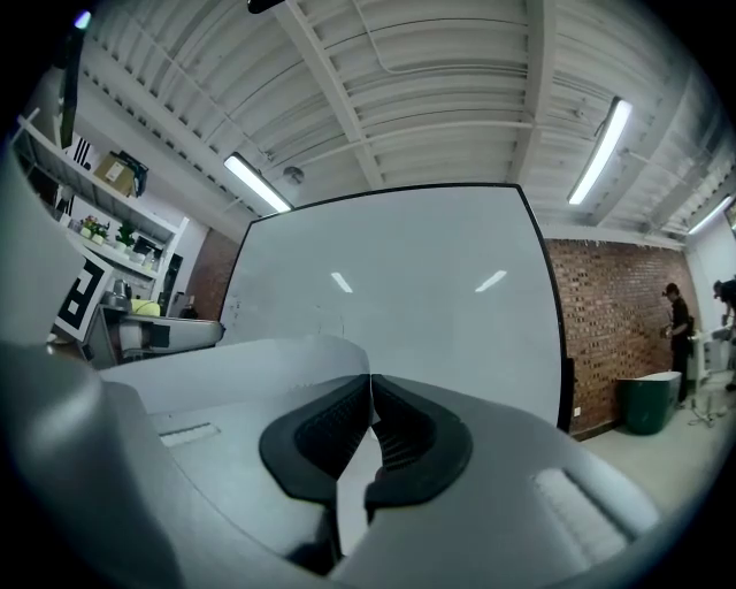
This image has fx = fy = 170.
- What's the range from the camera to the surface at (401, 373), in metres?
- Around 0.376 metres
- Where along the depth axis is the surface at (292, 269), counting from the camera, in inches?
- Around 22.2 inches
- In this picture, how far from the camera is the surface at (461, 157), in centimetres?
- Around 133.4 centimetres
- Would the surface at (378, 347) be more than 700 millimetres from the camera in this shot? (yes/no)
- No
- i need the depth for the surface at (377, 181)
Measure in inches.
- Around 65.3 inches
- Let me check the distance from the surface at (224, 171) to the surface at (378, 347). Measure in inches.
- Around 100.6 inches
